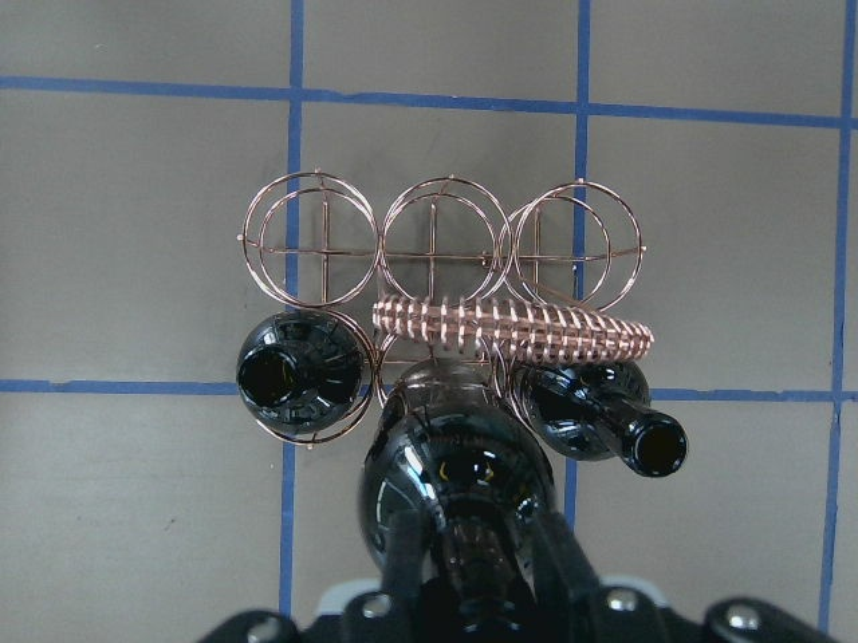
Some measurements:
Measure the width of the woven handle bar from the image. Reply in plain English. Looks like 0.7 in.
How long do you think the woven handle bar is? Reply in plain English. Probably 3.6 in.
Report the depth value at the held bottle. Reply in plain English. The depth is 7.7 in.
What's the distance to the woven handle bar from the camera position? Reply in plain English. Looks like 7.6 in.
